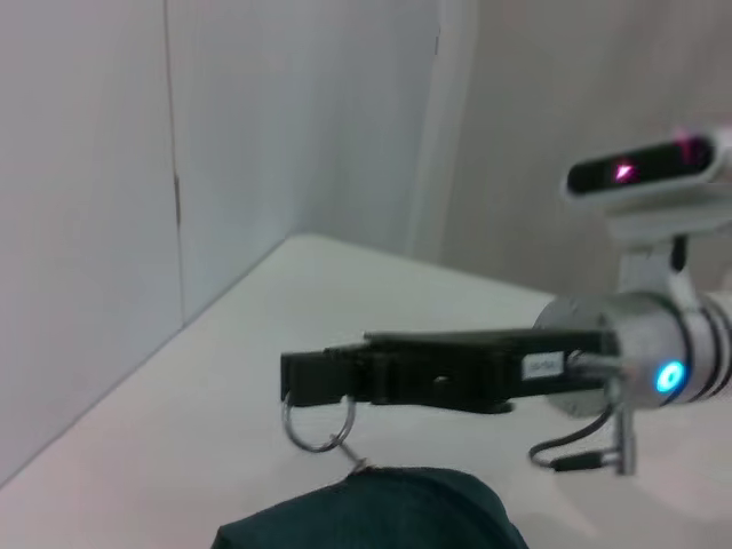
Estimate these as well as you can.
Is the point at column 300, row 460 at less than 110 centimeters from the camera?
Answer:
Yep
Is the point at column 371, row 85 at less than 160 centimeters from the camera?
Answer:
Yep
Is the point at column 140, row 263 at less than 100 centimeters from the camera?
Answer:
Yep
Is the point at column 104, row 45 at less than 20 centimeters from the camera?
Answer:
Nope
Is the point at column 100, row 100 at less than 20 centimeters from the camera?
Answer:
Nope
